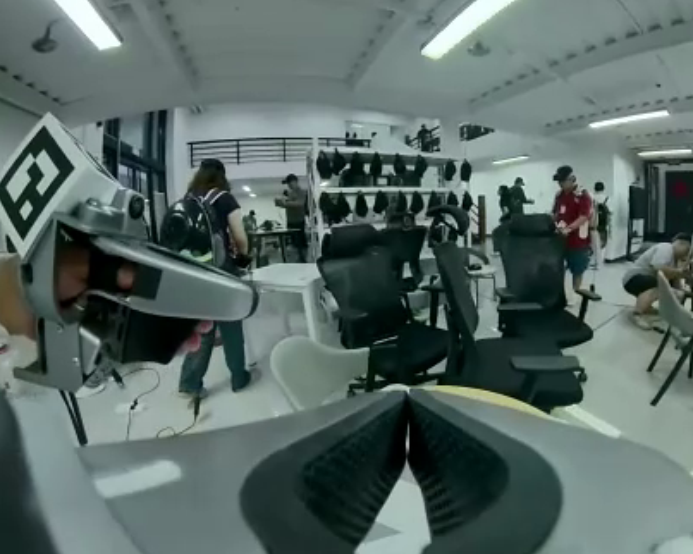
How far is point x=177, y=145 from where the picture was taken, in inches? Somewhere near 255.0 inches.
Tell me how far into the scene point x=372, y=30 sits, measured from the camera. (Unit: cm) I'd say 184.4 centimetres.
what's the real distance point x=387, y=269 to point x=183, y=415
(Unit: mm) They're about 1830 millimetres apart.
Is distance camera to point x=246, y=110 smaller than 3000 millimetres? no
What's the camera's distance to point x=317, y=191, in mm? Approximately 2613 millimetres.
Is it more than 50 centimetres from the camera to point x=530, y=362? yes
